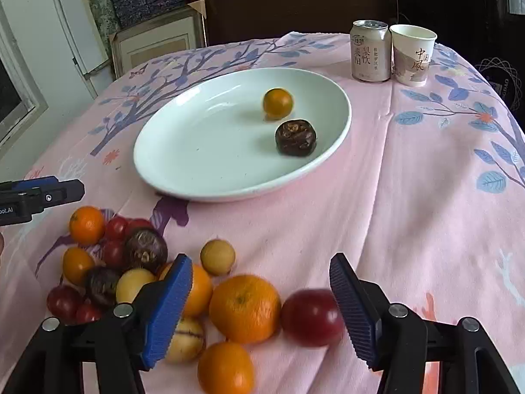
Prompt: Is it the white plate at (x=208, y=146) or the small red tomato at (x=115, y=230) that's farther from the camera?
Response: white plate

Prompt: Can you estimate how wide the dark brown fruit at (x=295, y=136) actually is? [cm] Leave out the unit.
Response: 4.1

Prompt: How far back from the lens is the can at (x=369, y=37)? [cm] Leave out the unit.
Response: 30.9

